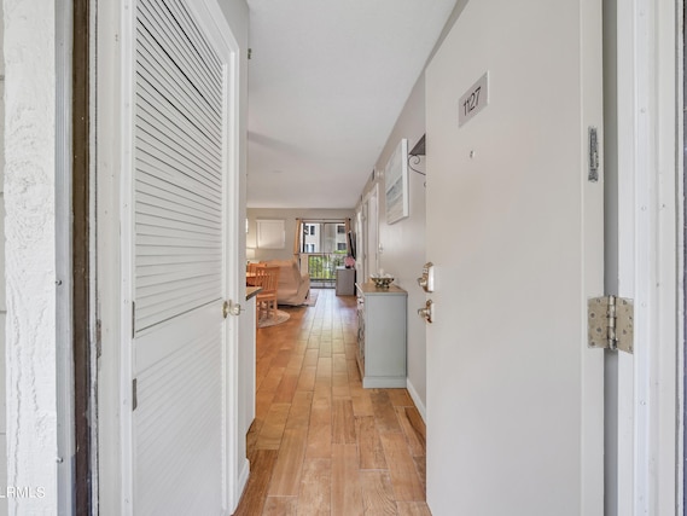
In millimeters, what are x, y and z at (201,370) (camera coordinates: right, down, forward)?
(-484, 380, 1032)

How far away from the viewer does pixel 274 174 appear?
4972 mm

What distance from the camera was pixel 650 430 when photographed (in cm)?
55

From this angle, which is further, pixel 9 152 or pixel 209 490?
pixel 209 490

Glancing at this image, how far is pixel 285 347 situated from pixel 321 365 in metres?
0.72

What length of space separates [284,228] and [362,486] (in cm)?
790

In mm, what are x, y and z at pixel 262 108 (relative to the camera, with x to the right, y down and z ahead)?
(-703, -1292, 2648)

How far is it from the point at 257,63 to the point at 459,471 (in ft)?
7.81

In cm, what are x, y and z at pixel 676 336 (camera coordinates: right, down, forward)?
(56, 13, 53)

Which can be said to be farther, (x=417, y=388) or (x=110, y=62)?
(x=417, y=388)

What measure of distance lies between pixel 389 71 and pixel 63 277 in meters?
2.22

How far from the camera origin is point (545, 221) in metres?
0.69

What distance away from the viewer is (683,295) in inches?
20.7

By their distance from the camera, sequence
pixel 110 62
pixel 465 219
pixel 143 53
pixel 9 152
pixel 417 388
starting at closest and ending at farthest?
pixel 9 152 < pixel 110 62 < pixel 143 53 < pixel 465 219 < pixel 417 388

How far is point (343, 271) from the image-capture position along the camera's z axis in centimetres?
810

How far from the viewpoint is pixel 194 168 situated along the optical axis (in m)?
0.99

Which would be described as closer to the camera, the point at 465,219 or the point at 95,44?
the point at 95,44

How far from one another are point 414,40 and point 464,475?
6.86ft

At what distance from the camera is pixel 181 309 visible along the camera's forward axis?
90 cm

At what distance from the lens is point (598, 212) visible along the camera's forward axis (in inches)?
23.5

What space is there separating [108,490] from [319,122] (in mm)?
2975

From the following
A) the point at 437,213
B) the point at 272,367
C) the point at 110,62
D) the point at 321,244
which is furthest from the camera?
the point at 321,244

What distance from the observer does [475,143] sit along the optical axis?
3.14ft
